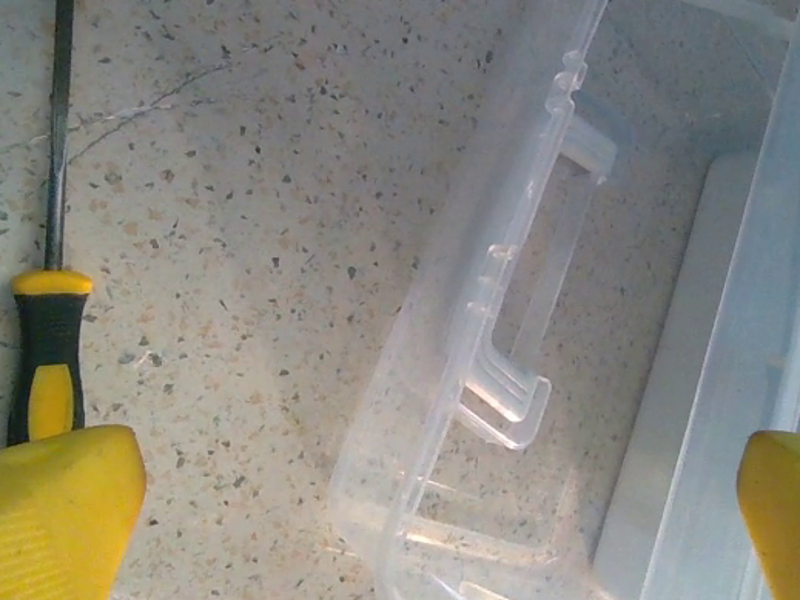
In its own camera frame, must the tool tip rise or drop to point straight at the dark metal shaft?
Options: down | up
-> up
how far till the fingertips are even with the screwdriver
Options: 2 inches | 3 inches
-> 2 inches
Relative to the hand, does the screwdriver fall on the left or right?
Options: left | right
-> left
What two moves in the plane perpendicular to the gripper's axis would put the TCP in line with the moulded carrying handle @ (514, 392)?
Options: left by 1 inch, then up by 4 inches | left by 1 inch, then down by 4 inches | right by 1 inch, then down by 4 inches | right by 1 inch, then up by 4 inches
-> right by 1 inch, then down by 4 inches
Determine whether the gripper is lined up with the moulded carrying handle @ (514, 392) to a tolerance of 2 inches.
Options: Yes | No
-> No
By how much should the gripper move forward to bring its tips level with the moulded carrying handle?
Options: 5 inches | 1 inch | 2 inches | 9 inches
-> 5 inches
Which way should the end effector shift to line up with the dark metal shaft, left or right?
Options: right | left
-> left
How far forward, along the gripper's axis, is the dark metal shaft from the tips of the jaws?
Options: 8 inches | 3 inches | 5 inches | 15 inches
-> 3 inches
